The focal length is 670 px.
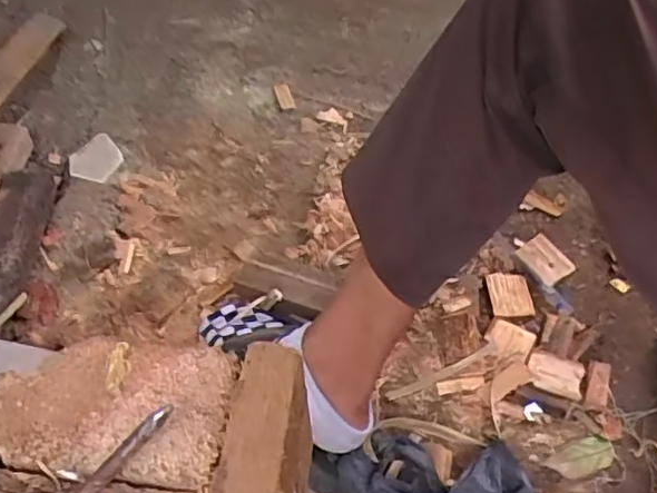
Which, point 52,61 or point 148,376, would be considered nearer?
point 148,376

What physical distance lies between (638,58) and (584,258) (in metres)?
0.503

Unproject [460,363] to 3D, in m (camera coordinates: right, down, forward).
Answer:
(0.157, 0.139, 0.793)

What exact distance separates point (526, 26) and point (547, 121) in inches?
3.60

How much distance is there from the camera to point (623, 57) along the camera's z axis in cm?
47.4

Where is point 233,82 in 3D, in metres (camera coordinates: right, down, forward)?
(-0.153, -0.264, 1.106)

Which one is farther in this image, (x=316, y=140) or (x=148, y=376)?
(x=316, y=140)

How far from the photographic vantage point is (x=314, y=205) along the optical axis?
951 millimetres

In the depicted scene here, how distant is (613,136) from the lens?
471mm

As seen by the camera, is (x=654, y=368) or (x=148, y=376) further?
(x=654, y=368)

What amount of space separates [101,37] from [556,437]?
0.899m

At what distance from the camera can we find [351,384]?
2.075 feet

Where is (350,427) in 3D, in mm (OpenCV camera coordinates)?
(21, 175, 647)

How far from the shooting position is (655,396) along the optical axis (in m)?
0.771

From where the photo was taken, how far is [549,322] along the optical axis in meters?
0.860

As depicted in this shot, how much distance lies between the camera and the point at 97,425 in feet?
0.543

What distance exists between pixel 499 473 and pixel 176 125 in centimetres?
68.4

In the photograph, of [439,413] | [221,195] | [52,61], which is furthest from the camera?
[52,61]

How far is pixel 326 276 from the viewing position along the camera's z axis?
829mm

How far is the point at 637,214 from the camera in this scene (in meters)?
0.468

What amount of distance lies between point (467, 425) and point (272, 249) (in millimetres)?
335

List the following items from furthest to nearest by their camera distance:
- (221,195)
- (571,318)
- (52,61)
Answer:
(52,61) > (221,195) > (571,318)

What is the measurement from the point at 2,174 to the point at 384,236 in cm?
58.6
